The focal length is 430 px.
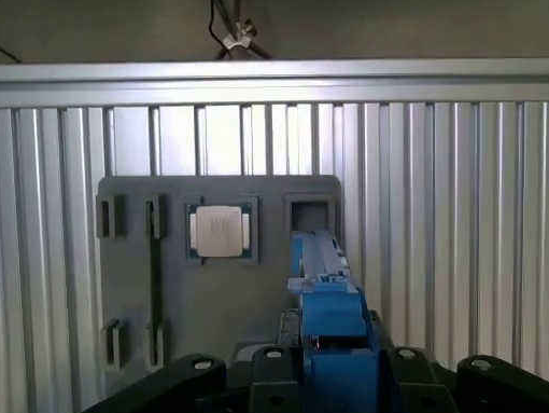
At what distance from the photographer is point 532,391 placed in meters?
0.087

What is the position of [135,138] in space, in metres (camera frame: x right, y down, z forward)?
(-0.119, -0.058, 0.368)

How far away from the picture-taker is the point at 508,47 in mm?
1131

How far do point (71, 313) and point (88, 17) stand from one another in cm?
105.9

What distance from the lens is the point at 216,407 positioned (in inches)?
3.86

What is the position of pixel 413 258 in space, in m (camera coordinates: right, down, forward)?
(0.123, 0.046, 0.369)

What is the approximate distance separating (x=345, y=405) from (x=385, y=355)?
17mm

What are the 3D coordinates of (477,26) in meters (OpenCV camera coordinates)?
(0.566, -0.502, 1.130)

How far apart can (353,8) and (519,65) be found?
0.891 m

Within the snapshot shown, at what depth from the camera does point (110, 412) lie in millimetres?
84

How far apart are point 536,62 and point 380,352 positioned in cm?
35.2

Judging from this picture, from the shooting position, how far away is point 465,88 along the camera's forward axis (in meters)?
0.356

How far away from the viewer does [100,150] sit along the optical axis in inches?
14.56

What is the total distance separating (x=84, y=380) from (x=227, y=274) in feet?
0.531

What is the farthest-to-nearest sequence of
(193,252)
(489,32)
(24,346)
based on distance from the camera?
(489,32), (24,346), (193,252)

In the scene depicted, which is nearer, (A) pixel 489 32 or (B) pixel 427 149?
(B) pixel 427 149

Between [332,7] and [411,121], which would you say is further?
[332,7]

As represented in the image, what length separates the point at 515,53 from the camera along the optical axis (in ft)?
3.720

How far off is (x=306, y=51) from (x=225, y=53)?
37.2 centimetres

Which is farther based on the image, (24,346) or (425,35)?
(425,35)

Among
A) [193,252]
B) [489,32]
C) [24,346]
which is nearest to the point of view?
[193,252]

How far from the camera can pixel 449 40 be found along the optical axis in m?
1.133

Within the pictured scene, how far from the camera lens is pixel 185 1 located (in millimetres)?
1164
